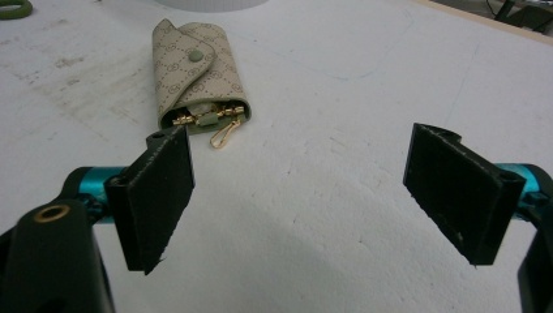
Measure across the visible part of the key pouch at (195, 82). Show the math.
Actual span: about 5.7 cm
Edges: (155, 86), (238, 79)
Span in pixels = sqrt((238 - 155)^2 + (86 - 79)^2) = 83 px
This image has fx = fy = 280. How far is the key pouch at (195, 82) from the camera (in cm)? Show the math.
Distance from the camera = focal length * actual span / span in pixels = 280 * 5.7 / 83 = 19.2 cm
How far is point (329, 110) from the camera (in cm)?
21.9
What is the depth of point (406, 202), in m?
0.172
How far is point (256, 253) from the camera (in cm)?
14.7
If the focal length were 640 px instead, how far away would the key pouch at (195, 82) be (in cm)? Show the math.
Distance from the camera = focal length * actual span / span in pixels = 640 * 5.7 / 83 = 44.0 cm
